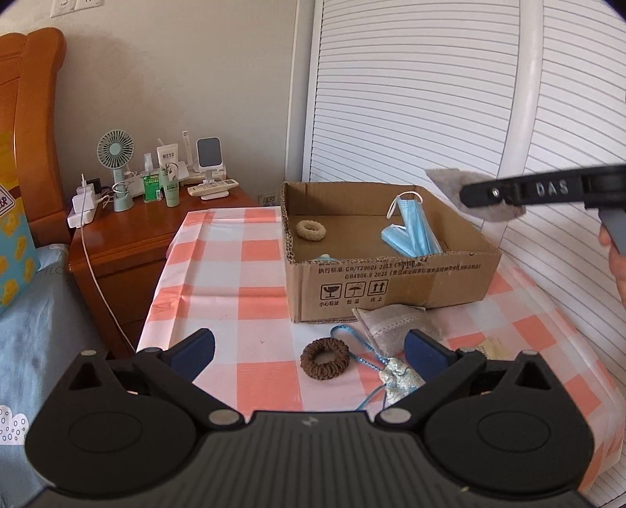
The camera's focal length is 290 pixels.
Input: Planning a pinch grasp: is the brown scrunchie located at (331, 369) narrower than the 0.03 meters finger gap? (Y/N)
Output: N
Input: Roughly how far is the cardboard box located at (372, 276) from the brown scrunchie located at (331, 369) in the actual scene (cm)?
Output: I'd say 9.7 centimeters.
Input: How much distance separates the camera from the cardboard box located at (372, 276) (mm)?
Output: Roughly 278 millimeters.
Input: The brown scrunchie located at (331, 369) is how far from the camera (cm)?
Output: Estimated at 24.2 centimeters.
